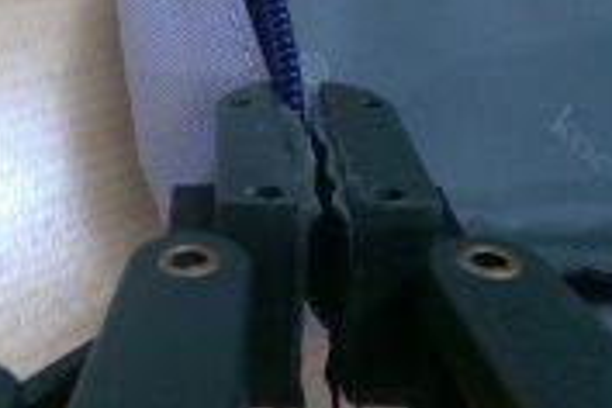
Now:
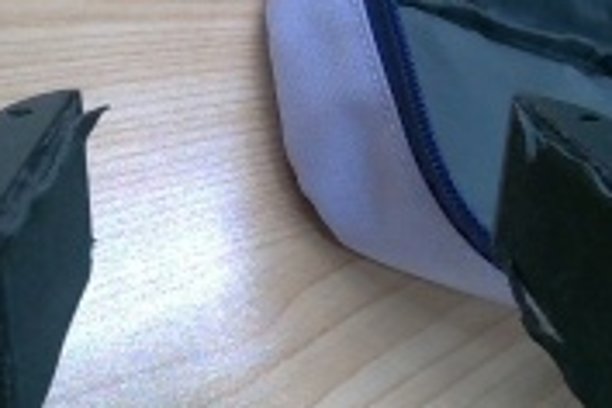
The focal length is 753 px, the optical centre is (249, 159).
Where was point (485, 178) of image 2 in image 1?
hidden
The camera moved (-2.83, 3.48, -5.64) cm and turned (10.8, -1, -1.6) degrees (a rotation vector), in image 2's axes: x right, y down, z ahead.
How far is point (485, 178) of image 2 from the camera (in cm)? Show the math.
In image 1: hidden, so can't triangulate
Depth ≈ 20.9 cm
